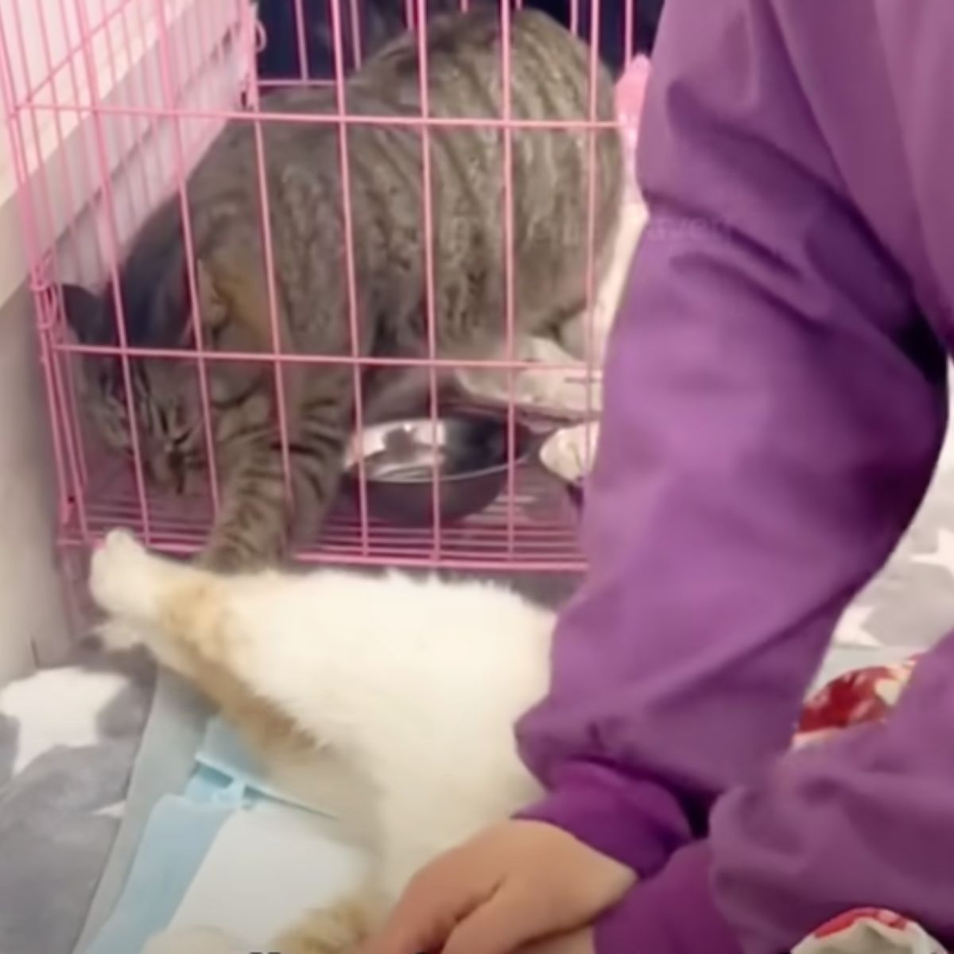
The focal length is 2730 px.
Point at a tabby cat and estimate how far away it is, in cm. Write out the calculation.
Location: (374, 265)
Edge pixels: (118, 448), (587, 63)
Size in the image = sqrt((587 - 118)^2 + (448 - 63)^2) = 607 px
True size ≈ 40.3 cm
Distance = focal length * true size / size in the image = 2730 * 40.3 / 607 = 181.3 cm
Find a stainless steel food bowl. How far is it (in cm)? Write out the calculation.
Location: (416, 459)
Edge pixels: (344, 483), (533, 445)
Size in the image = sqrt((533 - 344)^2 + (483 - 445)^2) = 193 px
True size ≈ 12.9 cm
Distance = focal length * true size / size in the image = 2730 * 12.9 / 193 = 182.5 cm
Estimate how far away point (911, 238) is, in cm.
118.3
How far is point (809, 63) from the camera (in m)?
1.179
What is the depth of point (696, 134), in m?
1.215
